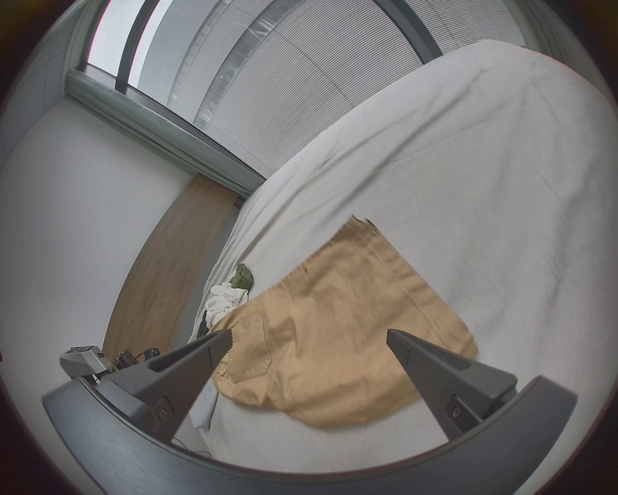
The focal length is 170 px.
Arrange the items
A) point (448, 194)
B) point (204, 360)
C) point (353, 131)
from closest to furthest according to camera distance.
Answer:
point (204, 360) < point (448, 194) < point (353, 131)

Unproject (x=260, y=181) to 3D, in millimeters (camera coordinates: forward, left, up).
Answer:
(1211, 365, 518)

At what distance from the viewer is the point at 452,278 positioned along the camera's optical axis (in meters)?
0.138

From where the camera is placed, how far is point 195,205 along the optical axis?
103.8cm

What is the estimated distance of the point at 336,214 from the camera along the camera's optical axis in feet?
1.106

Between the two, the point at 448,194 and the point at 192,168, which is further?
the point at 192,168

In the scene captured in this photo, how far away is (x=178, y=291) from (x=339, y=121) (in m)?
1.271

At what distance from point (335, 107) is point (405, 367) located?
1.122 metres

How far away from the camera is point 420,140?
0.811ft

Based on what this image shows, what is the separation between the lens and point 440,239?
16.5 cm

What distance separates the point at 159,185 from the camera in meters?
0.913

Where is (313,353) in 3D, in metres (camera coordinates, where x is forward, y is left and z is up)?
(0.208, -0.007, -0.145)

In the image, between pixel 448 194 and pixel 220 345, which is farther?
pixel 448 194

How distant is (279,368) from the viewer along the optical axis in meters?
0.218

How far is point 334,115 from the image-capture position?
808mm

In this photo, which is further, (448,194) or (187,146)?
(187,146)

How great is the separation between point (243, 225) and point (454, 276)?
975mm

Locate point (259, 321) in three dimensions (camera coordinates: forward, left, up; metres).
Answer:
(0.307, 0.095, -0.144)

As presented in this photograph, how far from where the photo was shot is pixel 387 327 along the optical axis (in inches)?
6.33

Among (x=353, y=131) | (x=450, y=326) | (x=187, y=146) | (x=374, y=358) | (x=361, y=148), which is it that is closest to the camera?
(x=450, y=326)

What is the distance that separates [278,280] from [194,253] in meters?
0.871

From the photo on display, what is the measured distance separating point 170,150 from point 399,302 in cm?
151.3

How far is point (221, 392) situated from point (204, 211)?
113.7 centimetres
